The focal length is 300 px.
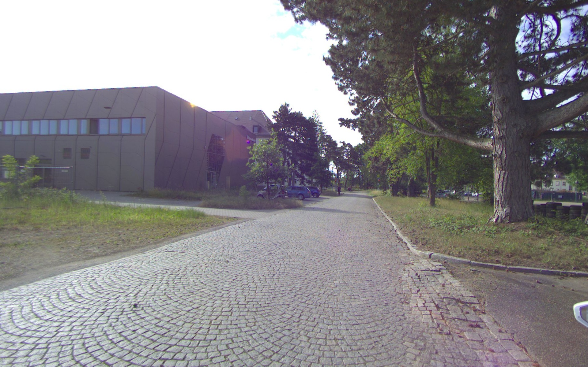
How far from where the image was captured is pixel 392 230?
1058 cm

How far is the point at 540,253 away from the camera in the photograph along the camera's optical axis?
20.1ft

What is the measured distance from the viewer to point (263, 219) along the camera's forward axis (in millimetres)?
12223

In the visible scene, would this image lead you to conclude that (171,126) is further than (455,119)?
Yes

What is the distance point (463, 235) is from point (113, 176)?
105 ft

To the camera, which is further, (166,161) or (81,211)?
(166,161)

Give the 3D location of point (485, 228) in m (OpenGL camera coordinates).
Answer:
(5.09, -1.11, -8.10)

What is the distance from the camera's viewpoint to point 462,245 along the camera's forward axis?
673 cm

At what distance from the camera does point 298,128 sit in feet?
211

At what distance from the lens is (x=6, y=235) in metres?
7.36

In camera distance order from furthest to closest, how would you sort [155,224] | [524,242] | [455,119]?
[455,119] > [155,224] > [524,242]

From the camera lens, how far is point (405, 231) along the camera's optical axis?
9638mm

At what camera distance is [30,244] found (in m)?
6.46

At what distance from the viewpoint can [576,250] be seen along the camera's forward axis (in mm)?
6228

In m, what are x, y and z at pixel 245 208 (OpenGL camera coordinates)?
(-2.91, -1.24, -17.33)

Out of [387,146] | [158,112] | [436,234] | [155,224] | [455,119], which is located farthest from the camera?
[158,112]

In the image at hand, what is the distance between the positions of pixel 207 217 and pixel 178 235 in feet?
14.0

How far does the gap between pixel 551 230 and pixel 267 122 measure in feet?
184

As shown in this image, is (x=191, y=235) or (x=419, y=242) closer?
(x=419, y=242)

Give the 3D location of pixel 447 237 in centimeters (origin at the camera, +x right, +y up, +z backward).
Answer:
(372, -123, -743)

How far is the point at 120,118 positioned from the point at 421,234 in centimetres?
3150

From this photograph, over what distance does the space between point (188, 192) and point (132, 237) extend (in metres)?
16.6

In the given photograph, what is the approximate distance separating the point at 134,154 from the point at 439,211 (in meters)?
27.3
